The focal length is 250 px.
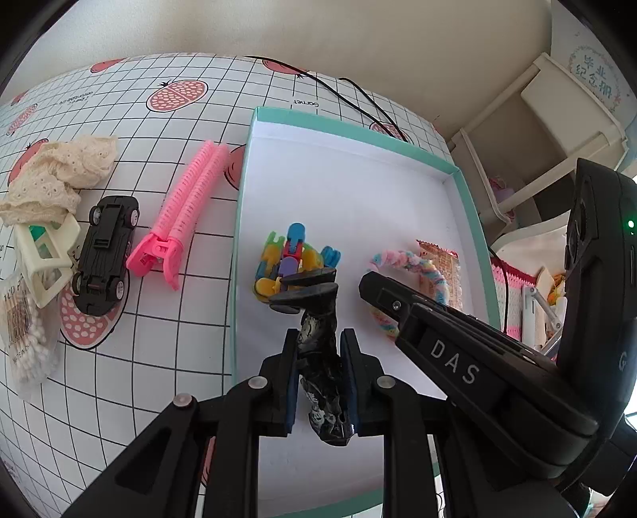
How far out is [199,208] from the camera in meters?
0.135

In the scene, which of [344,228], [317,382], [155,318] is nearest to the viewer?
[317,382]

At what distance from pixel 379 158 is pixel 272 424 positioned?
0.234m

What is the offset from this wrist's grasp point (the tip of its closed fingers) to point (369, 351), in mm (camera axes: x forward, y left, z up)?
(29, -36, -18)

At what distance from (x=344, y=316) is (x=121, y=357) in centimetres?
14.8

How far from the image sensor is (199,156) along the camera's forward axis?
136 mm

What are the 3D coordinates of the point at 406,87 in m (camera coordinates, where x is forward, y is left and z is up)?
(0.316, -0.156, 0.329)

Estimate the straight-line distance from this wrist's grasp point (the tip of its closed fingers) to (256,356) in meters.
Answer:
0.038

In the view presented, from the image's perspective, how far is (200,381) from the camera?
0.121 m

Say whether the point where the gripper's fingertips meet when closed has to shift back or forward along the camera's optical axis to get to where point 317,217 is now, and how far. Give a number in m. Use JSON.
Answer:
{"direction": "forward", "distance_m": 0.045}

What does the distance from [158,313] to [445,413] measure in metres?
0.150

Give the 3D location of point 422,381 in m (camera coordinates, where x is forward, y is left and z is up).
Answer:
(0.168, -0.083, -0.085)

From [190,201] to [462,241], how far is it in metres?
0.253

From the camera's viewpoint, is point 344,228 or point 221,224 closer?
point 221,224

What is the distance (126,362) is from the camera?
0.346ft

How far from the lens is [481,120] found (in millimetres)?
319

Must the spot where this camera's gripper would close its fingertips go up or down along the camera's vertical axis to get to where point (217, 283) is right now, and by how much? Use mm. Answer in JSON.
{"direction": "up", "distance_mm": 30}

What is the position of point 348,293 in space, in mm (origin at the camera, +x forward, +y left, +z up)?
(167, -21, -13)

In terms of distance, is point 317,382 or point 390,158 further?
point 390,158

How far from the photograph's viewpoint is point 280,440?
0.404 ft

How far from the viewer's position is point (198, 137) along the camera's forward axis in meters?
0.165

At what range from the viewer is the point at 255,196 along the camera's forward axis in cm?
16.4

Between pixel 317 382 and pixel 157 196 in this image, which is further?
pixel 157 196

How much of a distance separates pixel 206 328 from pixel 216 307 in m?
0.014

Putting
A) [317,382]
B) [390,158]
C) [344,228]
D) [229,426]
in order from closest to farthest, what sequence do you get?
1. [229,426]
2. [317,382]
3. [344,228]
4. [390,158]

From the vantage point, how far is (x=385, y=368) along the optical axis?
6.31 inches

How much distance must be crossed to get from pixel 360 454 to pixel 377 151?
0.257 metres
